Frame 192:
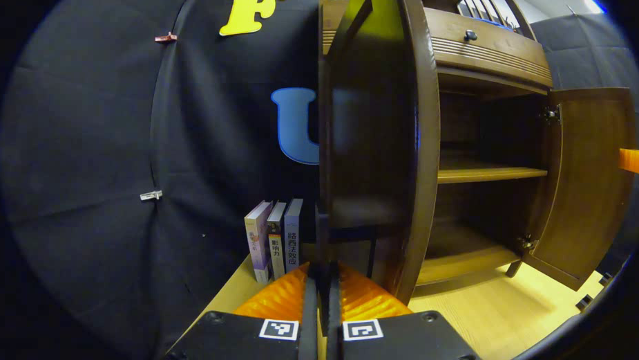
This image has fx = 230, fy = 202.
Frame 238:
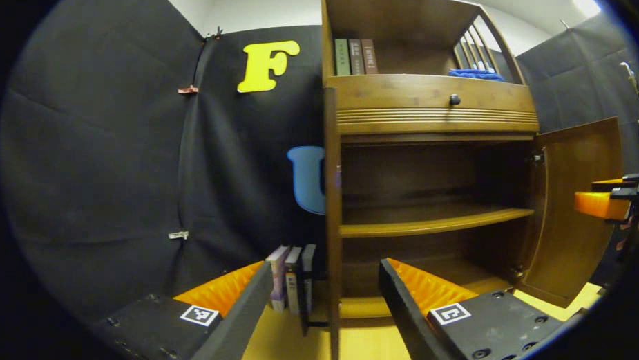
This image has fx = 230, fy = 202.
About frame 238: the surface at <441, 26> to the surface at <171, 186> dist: 52.9 inches.
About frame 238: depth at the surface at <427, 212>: 22.8 inches.
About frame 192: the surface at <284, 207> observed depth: 24.2 inches.
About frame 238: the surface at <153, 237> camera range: 25.4 inches.
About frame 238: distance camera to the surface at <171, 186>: 30.9 inches.
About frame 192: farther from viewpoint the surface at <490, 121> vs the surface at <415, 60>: The surface at <490, 121>.
